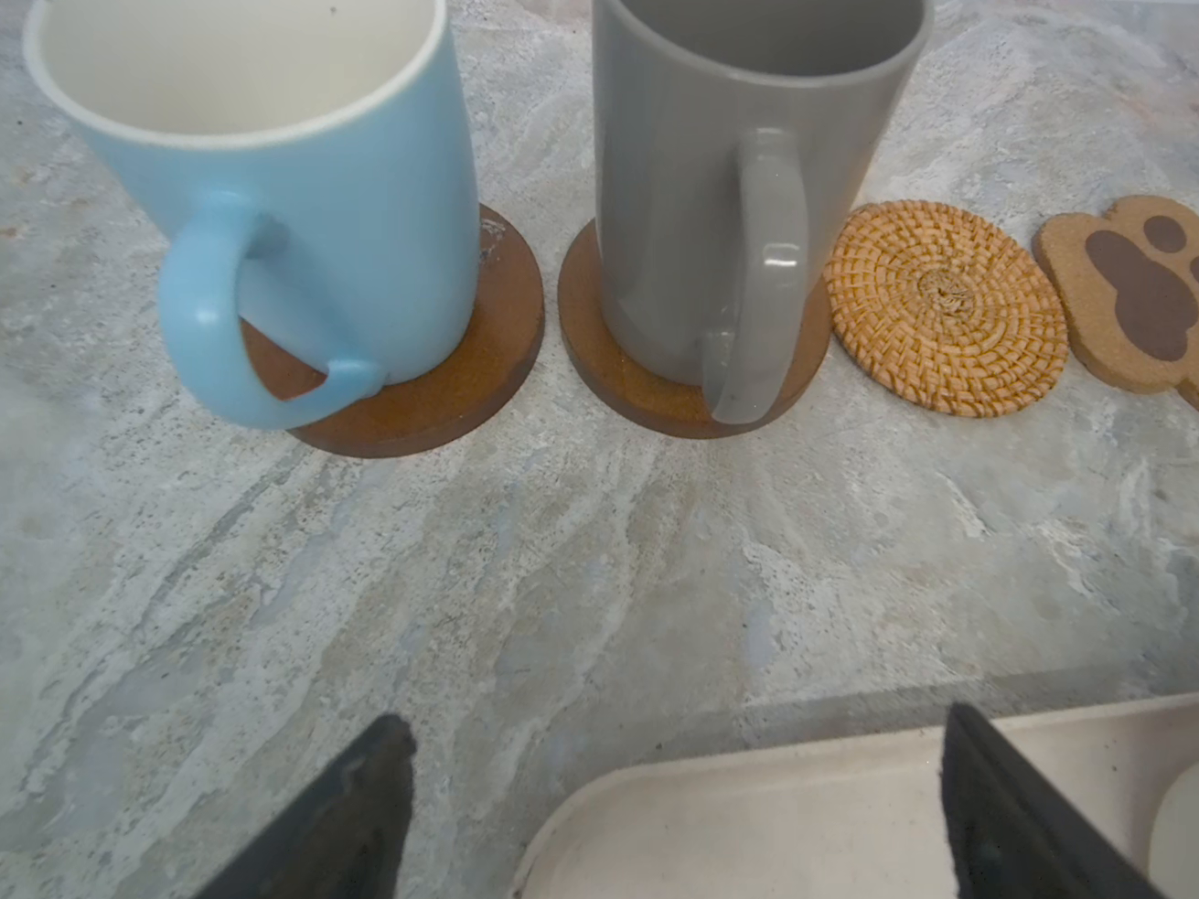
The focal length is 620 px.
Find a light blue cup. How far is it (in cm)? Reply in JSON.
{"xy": [238, 45], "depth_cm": 16.6}
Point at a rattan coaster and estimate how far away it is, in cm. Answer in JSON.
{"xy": [946, 300], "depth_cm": 26.2}
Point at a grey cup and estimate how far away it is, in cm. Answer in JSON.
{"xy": [763, 3], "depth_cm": 18.0}
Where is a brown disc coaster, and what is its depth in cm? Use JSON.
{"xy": [427, 411], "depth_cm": 20.9}
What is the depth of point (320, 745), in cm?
17.0
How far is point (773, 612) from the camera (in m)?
0.20
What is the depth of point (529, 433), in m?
0.22
